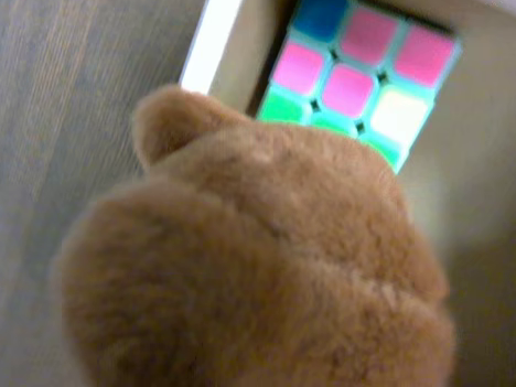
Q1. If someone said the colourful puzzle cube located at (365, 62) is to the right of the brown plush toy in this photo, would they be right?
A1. Yes.

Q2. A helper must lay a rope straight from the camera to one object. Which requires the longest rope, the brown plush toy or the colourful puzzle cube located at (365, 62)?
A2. The colourful puzzle cube.

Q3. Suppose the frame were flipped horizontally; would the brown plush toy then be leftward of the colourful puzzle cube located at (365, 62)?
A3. No.

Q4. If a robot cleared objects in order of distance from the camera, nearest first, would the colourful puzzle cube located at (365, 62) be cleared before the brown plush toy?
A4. No.

